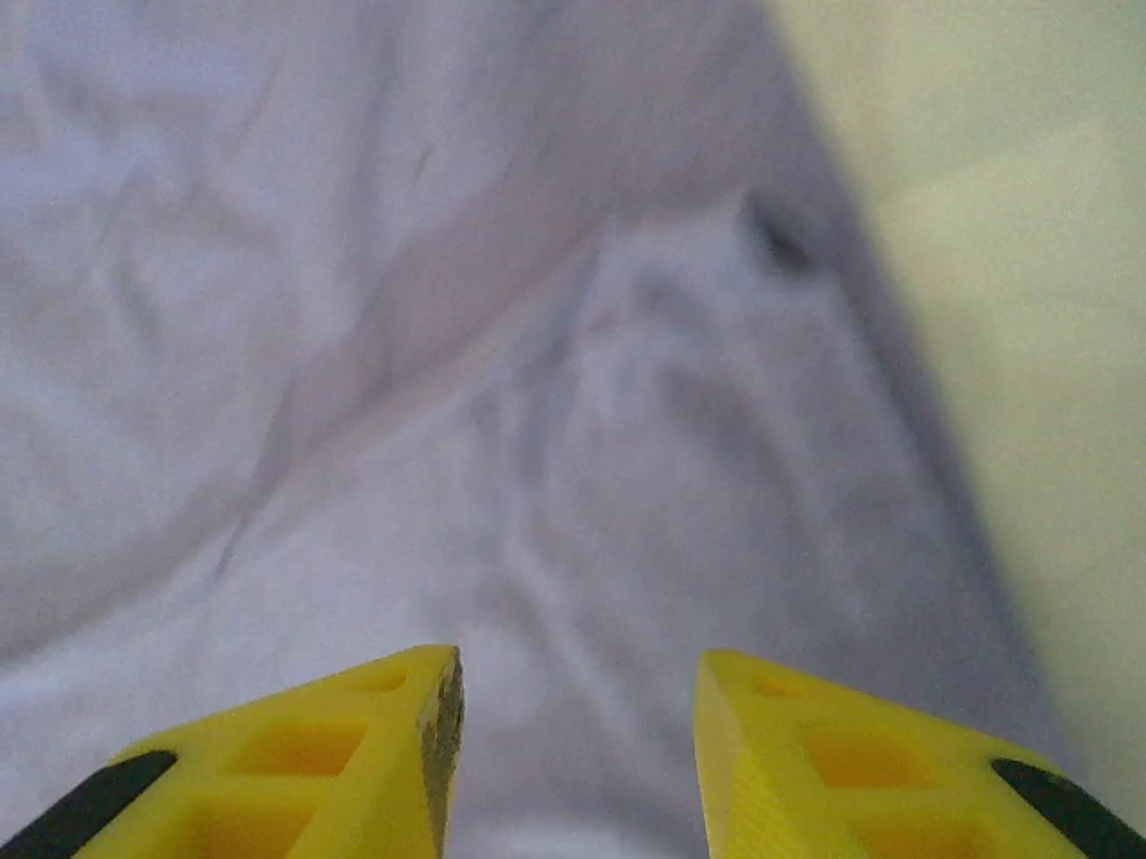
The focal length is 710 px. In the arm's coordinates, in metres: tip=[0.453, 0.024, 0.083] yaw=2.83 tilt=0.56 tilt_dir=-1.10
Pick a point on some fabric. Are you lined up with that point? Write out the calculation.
Fabric: pixel (416, 331)
Spot straight below the gripper: (703, 559)
Offset right in the picture ≈ -0.076 m
Offset up in the picture ≈ 0.052 m
Picture right, in the arm's axes = (cos(yaw), sin(yaw)) = (cos(2.83), sin(2.83)) = (-0.952, 0.307)
Picture up, in the arm's axes = (-sin(yaw), cos(yaw)) = (-0.307, -0.952)
Move = offset right × picture right + offset up × picture up = -0.076 × (-0.952, 0.307) + 0.052 × (-0.307, -0.952) = (0.056, -0.073) m
Goal = tip + move = (0.453, 0.024) + (0.056, -0.073) = (0.509, -0.049) m
Length of the move = √(0.056² + (-0.073)²) = 0.092 m
Lined up (within 0.02 m)? 0.092 ≥ 0.02, so no
